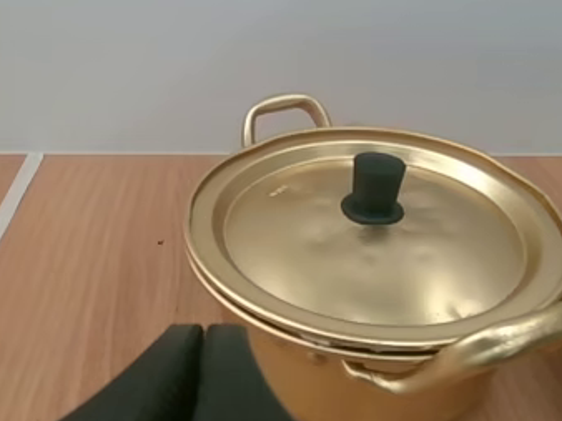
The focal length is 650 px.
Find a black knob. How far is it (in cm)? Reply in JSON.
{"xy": [373, 188], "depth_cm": 27.4}
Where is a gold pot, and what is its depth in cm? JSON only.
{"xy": [383, 295], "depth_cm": 24.6}
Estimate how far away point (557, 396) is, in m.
0.298
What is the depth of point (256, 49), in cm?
45.5
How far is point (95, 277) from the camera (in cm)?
36.7
